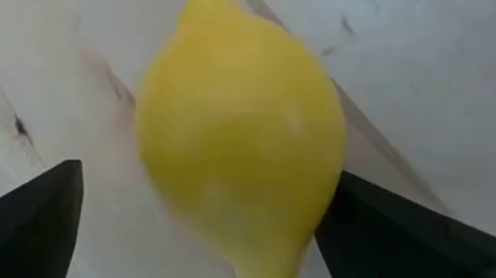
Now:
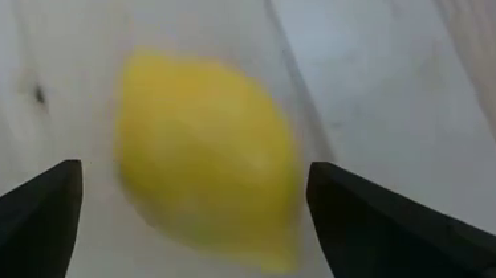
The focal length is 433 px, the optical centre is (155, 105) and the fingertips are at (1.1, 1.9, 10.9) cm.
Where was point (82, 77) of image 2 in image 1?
[54, 96]
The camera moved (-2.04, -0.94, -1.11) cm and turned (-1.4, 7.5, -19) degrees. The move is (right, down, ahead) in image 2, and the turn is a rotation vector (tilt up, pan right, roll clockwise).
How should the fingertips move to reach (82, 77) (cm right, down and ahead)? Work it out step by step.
Match in image 1: (54, 96)
Lens distortion: small
Without the rotation = (54, 96) rotated by (1.4, -7.5, 19) degrees = (4, 42)
Disparity in x = 4 - 82 = -78 px
Pixels from centre = 4 - 155 = -151 px
Depth = (focal length · move right - pixels from centre · move ahead) / disparity = (433 · (-2.04) - (-151) · (-1.11)) / (-78) = (-883.32 - 167.61) / (-78) = -1050.93 / (-78) = 13.5 cm
Right of the camera = (x - centre x) · depth / focal length = (82 - 155) · 13.5 / 433 = -2.3 cm
Down from the camera = (y - centre y) · depth / focal length = (77 - 105) · 13.5 / 433 = -0.9 cm
From the fingertips = (right, down, depth) - fingertips = (-2.3, -0.9, 13.5) - (1.1, 1.9, 10.9) = (-3.4, -2.8, 2.6) cm
Would closing now pinch that exact spot? no
